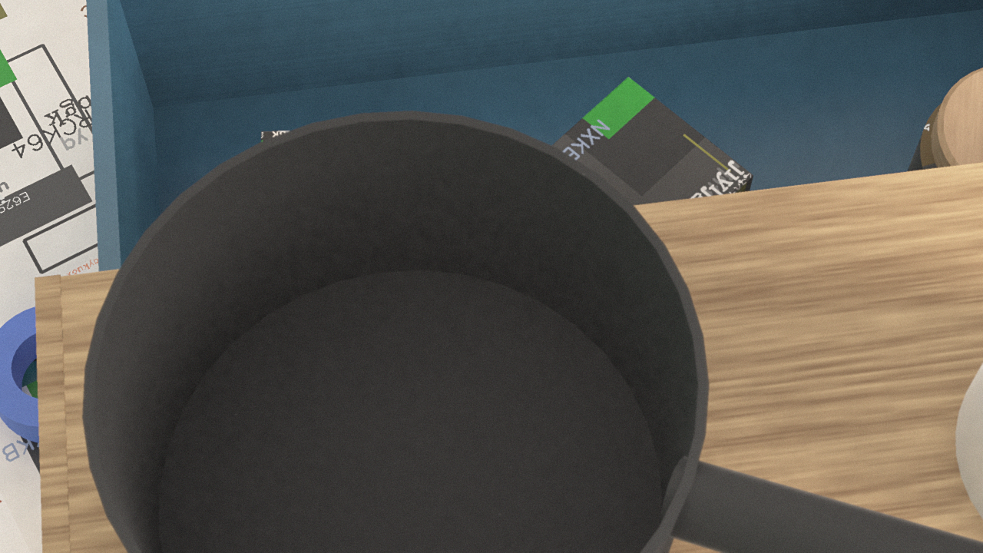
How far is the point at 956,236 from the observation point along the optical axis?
2.053ft

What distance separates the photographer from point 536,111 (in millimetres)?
832

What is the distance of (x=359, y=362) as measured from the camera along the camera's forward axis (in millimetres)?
601

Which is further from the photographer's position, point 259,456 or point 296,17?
point 296,17

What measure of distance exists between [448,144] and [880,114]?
34.3 centimetres

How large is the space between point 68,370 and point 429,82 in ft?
0.94

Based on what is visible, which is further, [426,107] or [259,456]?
[426,107]

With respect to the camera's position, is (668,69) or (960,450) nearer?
(960,450)

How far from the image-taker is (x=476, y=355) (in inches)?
23.68

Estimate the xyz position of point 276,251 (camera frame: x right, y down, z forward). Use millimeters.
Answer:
(-68, -8, 580)

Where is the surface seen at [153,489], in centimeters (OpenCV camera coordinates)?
(-10.5, 6.6, 57.0)

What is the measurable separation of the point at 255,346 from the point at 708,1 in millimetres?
314

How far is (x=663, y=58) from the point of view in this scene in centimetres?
84.5

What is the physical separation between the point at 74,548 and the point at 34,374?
0.22 metres

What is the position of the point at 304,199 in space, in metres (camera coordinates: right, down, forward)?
(-0.057, -0.024, 0.563)

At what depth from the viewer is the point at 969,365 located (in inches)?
23.77

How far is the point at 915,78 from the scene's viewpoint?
839 millimetres

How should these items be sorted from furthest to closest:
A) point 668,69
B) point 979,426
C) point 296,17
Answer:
1. point 668,69
2. point 296,17
3. point 979,426

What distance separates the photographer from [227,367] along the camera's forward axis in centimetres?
60.0

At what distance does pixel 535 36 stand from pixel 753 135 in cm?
10.8

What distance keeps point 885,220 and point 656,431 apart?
118mm

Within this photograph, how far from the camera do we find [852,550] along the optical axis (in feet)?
1.54

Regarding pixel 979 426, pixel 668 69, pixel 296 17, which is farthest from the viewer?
pixel 668 69
